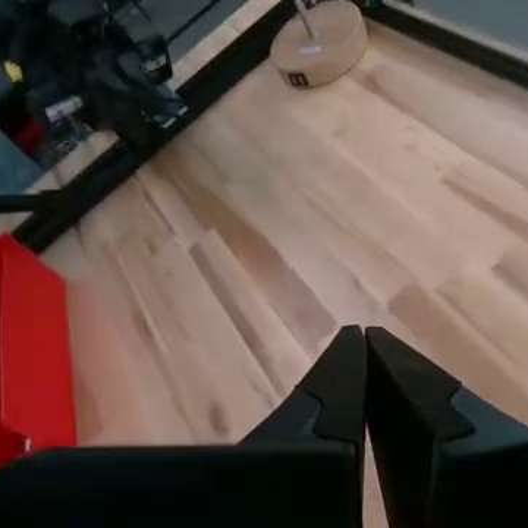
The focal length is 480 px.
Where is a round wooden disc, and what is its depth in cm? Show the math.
Pixel: (313, 60)
Edges: (276, 66), (364, 23)
Size in pixels = sqrt((364 - 276)^2 + (66 - 23)^2) = 98 px
Physical size ≈ 13.3 cm
Depth = focal length * physical size / size in pixels = 480 * 13.3 / 98 = 65.1 cm
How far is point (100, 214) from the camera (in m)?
0.721
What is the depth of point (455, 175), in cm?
50.0
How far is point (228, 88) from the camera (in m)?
0.748
